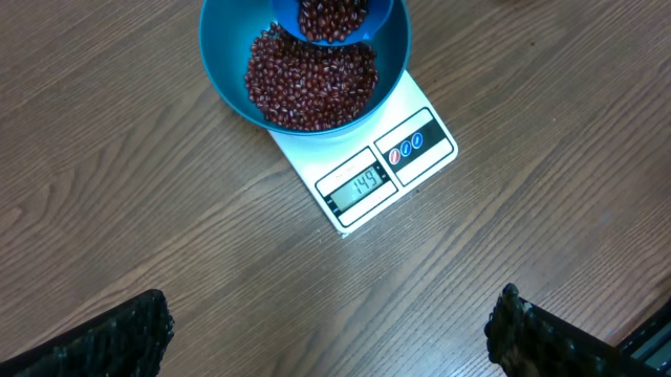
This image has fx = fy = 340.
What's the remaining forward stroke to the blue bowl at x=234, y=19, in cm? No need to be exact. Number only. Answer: 27
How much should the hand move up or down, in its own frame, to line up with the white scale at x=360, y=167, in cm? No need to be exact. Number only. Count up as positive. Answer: -6
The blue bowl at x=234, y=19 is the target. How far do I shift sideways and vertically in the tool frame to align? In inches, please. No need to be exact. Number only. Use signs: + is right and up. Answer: [-4, 3]
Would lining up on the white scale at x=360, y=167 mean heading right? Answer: Yes
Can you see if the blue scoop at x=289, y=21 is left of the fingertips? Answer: Yes
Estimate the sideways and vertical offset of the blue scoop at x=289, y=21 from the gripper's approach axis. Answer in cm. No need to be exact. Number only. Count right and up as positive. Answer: [-4, 7]
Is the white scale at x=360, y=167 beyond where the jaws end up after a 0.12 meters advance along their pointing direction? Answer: Yes
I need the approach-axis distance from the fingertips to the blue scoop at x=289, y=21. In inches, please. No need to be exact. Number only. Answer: 11
